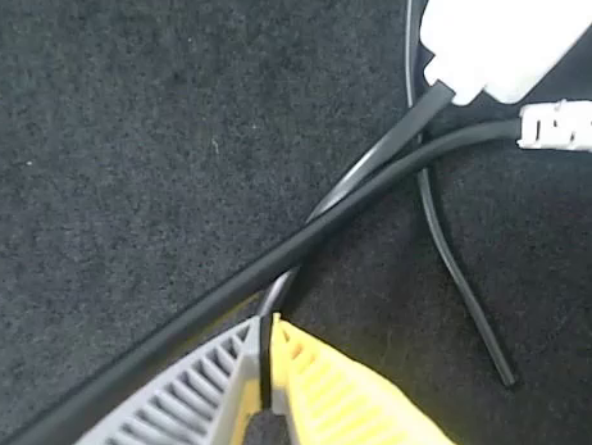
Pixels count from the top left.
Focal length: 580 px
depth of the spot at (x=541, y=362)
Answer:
126mm
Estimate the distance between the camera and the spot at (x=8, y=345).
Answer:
136mm
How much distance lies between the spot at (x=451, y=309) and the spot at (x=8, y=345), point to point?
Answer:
103mm
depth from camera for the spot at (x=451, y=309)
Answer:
129mm
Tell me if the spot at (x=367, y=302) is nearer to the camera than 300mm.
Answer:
yep
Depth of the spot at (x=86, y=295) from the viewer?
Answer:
136mm
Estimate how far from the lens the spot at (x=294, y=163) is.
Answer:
136mm
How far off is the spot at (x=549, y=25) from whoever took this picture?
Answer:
119mm
